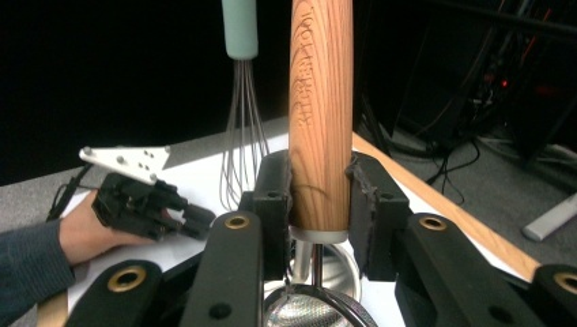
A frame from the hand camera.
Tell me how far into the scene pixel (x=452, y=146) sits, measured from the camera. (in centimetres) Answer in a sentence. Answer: Relative to the camera, pixel (x=452, y=146) sits at a depth of 161.2 cm.
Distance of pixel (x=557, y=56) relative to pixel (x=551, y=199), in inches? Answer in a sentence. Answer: Pixel (x=557, y=56) lies at a distance from pixel (x=551, y=199) of about 27.4 in.
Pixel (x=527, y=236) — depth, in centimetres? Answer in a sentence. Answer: From the viewpoint of this photo, pixel (x=527, y=236) is 122.4 cm away.
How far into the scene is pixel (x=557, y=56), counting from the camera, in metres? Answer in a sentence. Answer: The z-distance from the camera to pixel (x=557, y=56) is 1.435 m.
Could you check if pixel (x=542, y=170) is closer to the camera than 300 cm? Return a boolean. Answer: True
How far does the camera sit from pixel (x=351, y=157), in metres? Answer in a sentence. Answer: Pixel (x=351, y=157) appears at a camera distance of 0.102 m.
